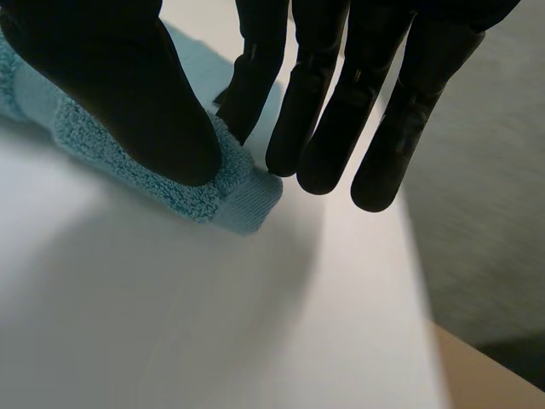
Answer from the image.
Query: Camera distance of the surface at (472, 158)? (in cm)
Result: 69.0
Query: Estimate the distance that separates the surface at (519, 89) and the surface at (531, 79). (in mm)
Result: 22
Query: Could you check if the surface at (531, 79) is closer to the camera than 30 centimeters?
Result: Nope
